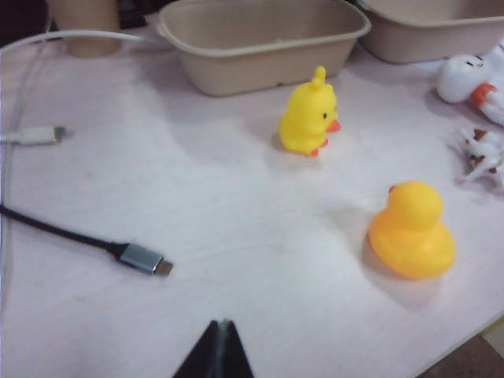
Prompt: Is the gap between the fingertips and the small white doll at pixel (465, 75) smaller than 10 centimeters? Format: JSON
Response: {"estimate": false}

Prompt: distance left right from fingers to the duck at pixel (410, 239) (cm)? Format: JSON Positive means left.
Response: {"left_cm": -8.9}

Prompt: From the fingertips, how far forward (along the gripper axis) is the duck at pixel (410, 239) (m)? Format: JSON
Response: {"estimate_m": 0.090}

